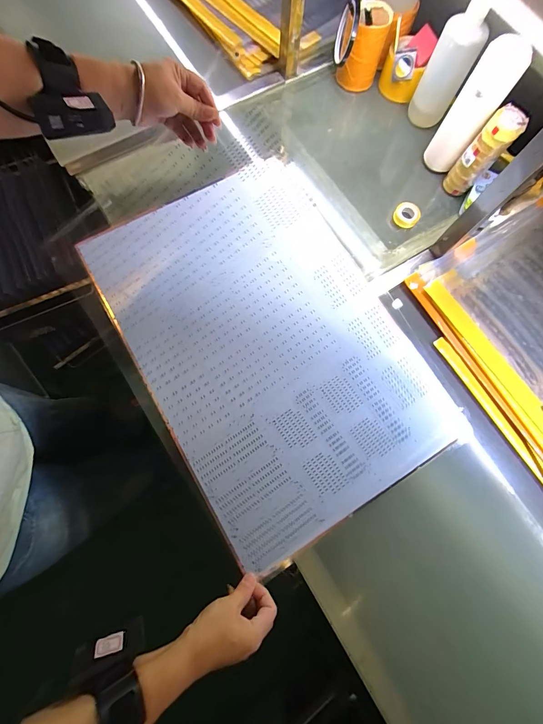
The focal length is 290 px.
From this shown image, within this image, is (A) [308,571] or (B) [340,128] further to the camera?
(B) [340,128]

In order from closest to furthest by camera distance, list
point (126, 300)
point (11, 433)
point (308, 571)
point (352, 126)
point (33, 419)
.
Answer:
1. point (11, 433)
2. point (308, 571)
3. point (126, 300)
4. point (33, 419)
5. point (352, 126)

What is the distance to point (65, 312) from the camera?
894 mm

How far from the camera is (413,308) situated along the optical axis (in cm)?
50.9

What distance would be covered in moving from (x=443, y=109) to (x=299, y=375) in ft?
1.892

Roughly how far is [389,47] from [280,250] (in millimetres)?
516

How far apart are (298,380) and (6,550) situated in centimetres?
42.5

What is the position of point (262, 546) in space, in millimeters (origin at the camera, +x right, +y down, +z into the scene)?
(-13, 266, 417)

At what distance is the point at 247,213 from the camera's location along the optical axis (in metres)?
0.447

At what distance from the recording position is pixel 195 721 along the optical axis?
41.36 inches

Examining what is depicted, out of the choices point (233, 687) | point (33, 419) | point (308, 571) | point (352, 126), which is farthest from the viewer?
point (233, 687)

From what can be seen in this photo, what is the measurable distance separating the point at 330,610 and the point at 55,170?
117.6 centimetres

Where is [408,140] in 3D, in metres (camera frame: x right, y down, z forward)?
(0.293, -0.475, 0.620)

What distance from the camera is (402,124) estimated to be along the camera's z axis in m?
0.617

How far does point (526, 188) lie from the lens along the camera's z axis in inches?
22.61

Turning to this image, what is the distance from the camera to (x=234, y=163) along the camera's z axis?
428 millimetres

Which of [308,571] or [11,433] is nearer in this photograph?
[11,433]

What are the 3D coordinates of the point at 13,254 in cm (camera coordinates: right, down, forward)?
(-63.3, -26.3, 71.0)

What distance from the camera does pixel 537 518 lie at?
43.4 cm

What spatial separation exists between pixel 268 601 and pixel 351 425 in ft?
0.872

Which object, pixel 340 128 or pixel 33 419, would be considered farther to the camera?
pixel 340 128

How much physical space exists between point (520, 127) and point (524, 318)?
0.297 m

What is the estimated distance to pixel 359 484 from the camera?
43.5 centimetres
